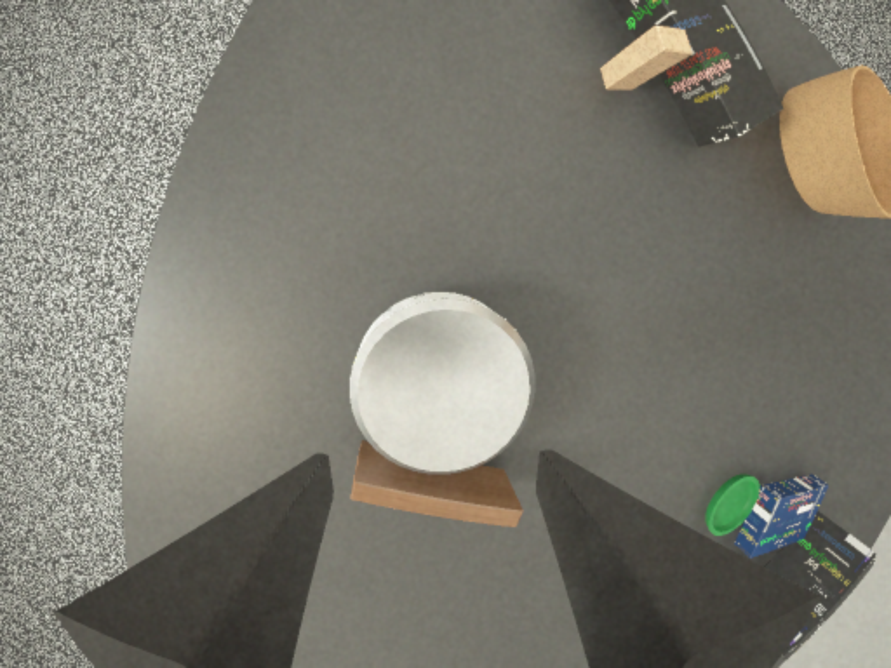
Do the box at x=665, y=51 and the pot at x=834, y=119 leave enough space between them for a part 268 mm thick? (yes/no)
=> No.
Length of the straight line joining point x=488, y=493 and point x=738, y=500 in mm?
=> 238 mm.
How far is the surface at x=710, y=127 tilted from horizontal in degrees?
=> 90°.
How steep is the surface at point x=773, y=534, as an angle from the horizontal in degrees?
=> 1°.
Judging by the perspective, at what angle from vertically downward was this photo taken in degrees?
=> 13°.
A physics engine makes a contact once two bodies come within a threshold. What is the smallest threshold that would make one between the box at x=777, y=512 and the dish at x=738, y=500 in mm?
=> 7 mm.
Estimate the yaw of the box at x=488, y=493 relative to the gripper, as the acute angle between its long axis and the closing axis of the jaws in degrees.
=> 16°.
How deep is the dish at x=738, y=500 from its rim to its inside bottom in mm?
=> 6 mm.
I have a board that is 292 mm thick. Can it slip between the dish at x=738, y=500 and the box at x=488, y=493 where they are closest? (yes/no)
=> No.
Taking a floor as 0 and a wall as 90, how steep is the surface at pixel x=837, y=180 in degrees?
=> 89°.
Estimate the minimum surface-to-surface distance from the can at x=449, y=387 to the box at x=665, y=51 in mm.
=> 141 mm.
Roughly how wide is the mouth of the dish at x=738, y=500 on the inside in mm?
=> 49 mm.
